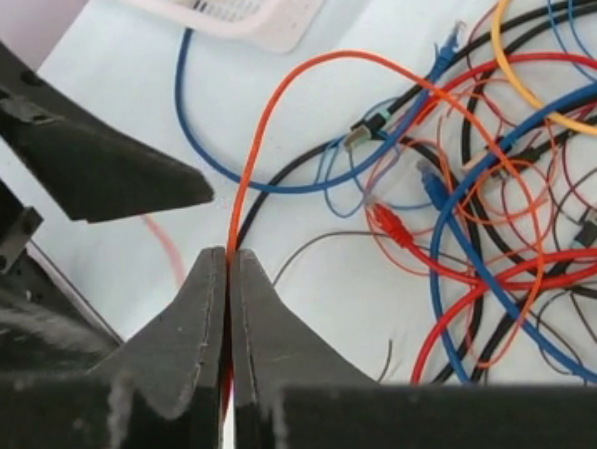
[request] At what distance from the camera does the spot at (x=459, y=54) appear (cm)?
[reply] about 50.6 centimetres
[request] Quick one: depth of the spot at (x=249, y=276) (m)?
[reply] about 0.121 metres
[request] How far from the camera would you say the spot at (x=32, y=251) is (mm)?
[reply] about 625 millimetres
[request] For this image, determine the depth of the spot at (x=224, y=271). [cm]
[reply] about 12.4 centimetres
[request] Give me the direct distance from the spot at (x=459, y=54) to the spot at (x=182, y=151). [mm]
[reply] about 251 millimetres
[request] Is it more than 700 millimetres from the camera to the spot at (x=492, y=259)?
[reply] no
